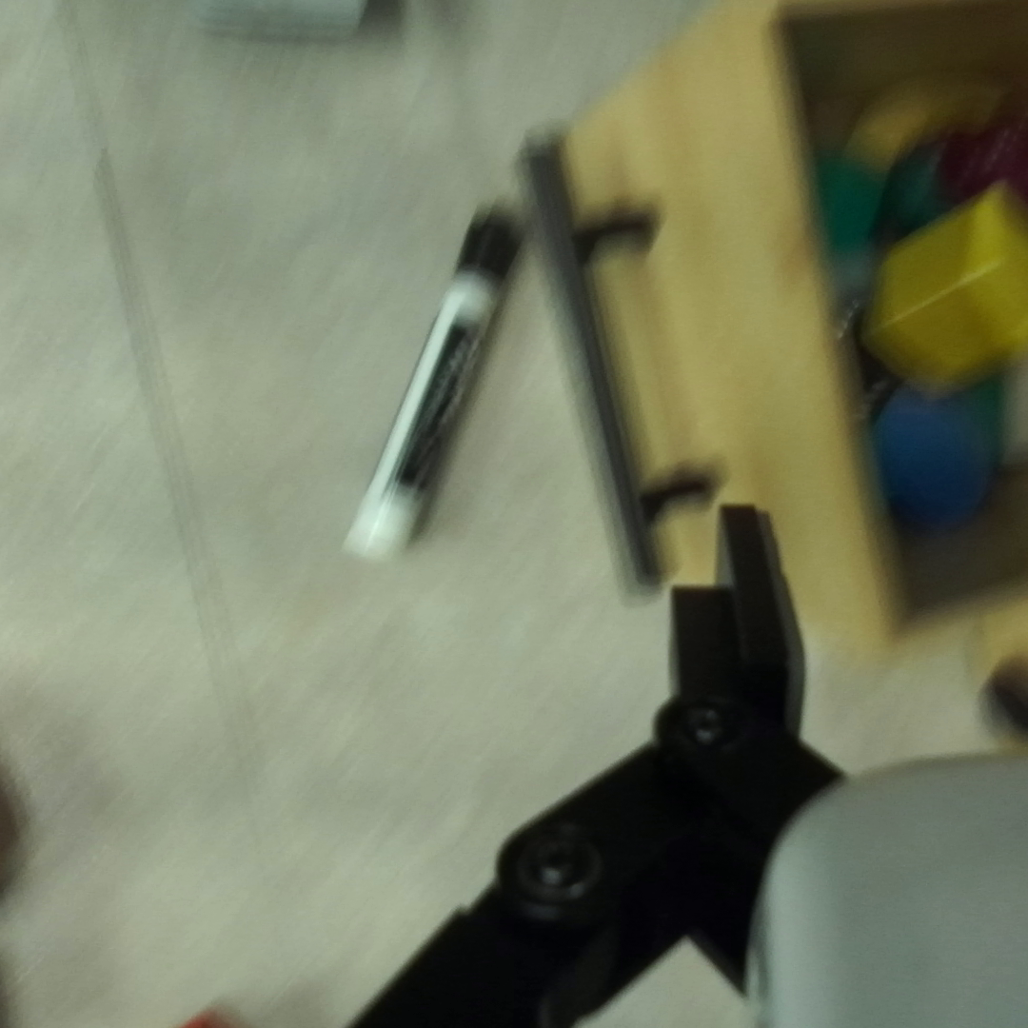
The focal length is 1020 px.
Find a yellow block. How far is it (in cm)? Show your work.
Location: (966, 286)
Opposite edges: (922, 229), (1003, 364)
Apparent size = √((1003 - 922)² + (364 - 229)²) = 157 px
Real size ≈ 4.9 cm
Distance = focal length · real size / apparent size = 1020 · 4.9 / 157 = 31.8 cm
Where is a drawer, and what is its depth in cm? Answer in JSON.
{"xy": [725, 365], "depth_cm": 25.6}
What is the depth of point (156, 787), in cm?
32.3
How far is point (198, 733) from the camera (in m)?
0.33
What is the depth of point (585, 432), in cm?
36.1
